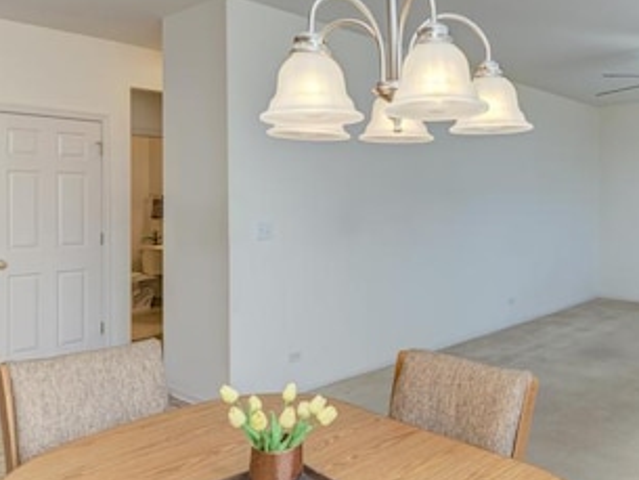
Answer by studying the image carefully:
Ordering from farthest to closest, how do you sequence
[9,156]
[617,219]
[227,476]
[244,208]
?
[617,219], [9,156], [244,208], [227,476]

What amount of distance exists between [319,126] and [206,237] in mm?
2498

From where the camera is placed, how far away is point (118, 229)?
5.34 m

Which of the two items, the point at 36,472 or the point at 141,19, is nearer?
the point at 36,472

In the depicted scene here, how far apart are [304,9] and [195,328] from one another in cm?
217

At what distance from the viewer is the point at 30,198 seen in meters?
4.94

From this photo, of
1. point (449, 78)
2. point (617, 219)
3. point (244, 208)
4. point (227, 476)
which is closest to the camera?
point (449, 78)

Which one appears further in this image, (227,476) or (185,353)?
(185,353)

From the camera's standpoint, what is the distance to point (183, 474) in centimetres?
165

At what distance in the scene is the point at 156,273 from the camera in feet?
26.2

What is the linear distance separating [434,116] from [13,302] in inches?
165

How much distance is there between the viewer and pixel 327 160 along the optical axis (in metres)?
4.48

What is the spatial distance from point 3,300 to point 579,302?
5887 mm

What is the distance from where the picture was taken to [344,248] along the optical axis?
4.66 metres

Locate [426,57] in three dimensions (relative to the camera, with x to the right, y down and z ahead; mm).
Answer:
(247, -418, 1379)

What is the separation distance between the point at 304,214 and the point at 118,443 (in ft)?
8.69

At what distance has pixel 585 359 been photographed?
4944mm

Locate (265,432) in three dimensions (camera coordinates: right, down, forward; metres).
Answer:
(-0.11, 0.43, 1.46)

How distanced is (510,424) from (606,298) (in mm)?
6591

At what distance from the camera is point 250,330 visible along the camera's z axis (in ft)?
13.4

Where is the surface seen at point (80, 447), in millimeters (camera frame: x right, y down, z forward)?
(-618, 550, 1859)

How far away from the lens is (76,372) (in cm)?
214
